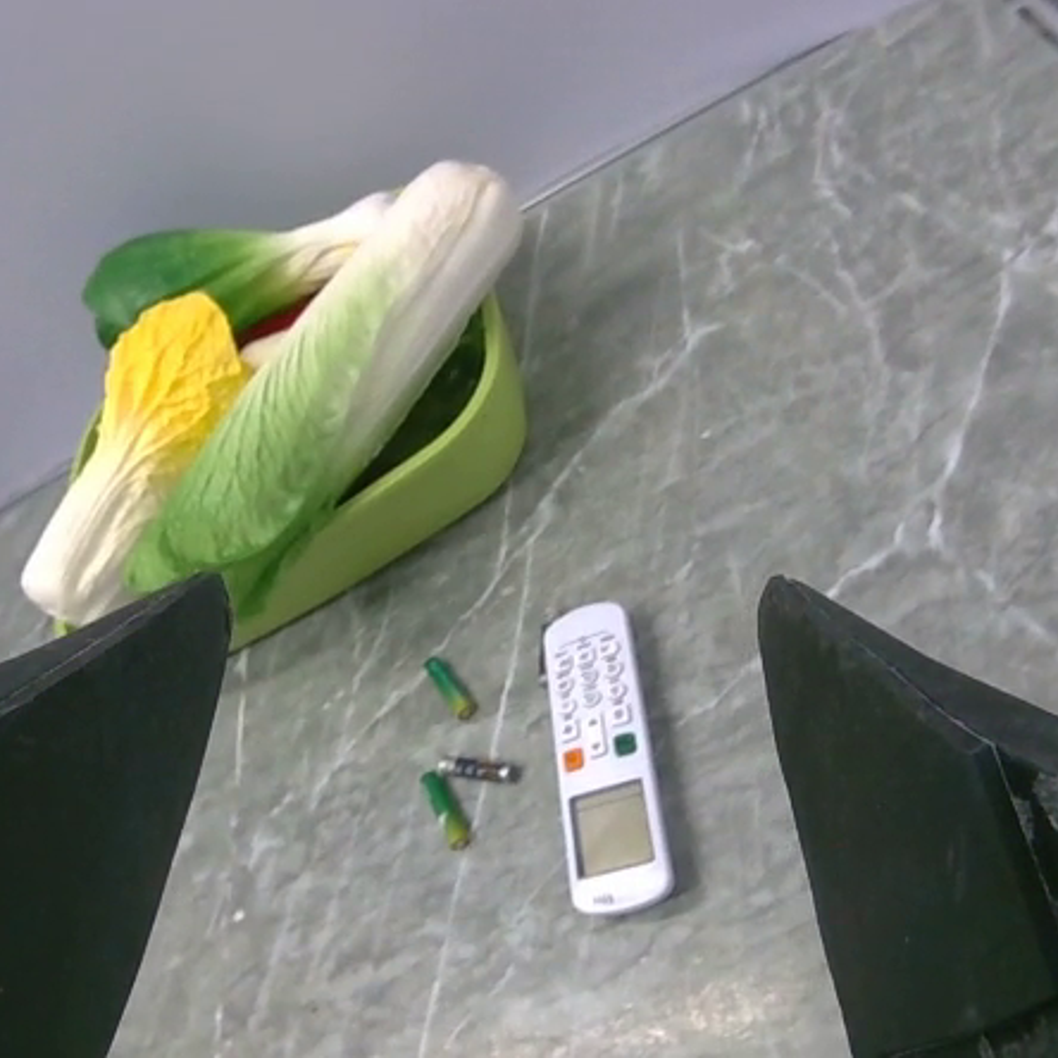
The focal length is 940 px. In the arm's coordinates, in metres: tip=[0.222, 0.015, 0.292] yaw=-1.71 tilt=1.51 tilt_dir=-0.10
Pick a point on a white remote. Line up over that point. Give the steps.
White remote: at (606, 756)
Going straight down, the gripper lands at: (905, 917)
Error right in the image ~ -0.111 m
Error up in the image ~ 0.074 m
Image right, in the arm's axes = (cos(yaw), sin(yaw)) = (cos(-1.71), sin(-1.71)) = (-0.139, -0.990)
Image up, in the arm's axes = (-sin(yaw), cos(yaw)) = (0.990, -0.139)
Move = error right * image right + error up * image up = -0.111 * (-0.139, -0.990) + 0.074 * (0.990, -0.139) = (0.089, 0.100) m
New position = tip + move = (0.222, 0.015) + (0.089, 0.100) = (0.311, 0.115) m
Length of the move = sqrt(0.089**2 + 0.100**2) = 0.134 m
Lined up before moving (within 0.02 m)? 0.134 >= 0.02, so no
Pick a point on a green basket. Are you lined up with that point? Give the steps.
Green basket: at (422, 487)
Going straight down, the gripper lands at: (905, 917)
Error right in the image ~ -0.199 m
Error up in the image ~ 0.231 m
Image right, in the arm's axes = (cos(yaw), sin(yaw)) = (cos(-1.71), sin(-1.71)) = (-0.139, -0.990)
Image up, in the arm's axes = (-sin(yaw), cos(yaw)) = (0.990, -0.139)
Move = error right * image right + error up * image up = -0.199 * (-0.139, -0.990) + 0.231 * (0.990, -0.139) = (0.256, 0.165) m
New position = tip + move = (0.222, 0.015) + (0.256, 0.165) = (0.478, 0.180) m
Length of the move = sqrt(0.256**2 + 0.165**2) = 0.305 m
Lined up (within 0.02 m)? 0.305 >= 0.02, so no
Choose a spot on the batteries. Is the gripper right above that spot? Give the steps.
Batteries: at (484, 768)
Going straight down, the gripper lands at: (905, 917)
Error right in the image ~ -0.186 m
Error up in the image ~ 0.085 m
Image right, in the arm's axes = (cos(yaw), sin(yaw)) = (cos(-1.71), sin(-1.71)) = (-0.139, -0.990)
Image up, in the arm's axes = (-sin(yaw), cos(yaw)) = (0.990, -0.139)
Move = error right * image right + error up * image up = -0.186 * (-0.139, -0.990) + 0.085 * (0.990, -0.139) = (0.110, 0.172) m
New position = tip + move = (0.222, 0.015) + (0.110, 0.172) = (0.332, 0.187) m
Length of the move = sqrt(0.110**2 + 0.172**2) = 0.204 m
Lined up (within 0.02 m)? 0.204 >= 0.02, so no
